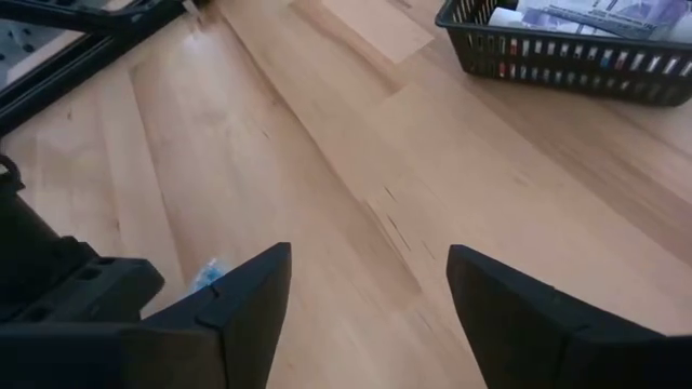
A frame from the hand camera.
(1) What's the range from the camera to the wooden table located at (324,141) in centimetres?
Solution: 28.0 centimeters
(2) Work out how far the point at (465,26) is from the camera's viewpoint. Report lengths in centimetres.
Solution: 21.6 centimeters
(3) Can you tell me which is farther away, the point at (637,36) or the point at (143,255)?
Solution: The point at (143,255)
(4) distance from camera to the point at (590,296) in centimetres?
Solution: 17.5 centimeters
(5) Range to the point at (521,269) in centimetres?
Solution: 19.1 centimeters
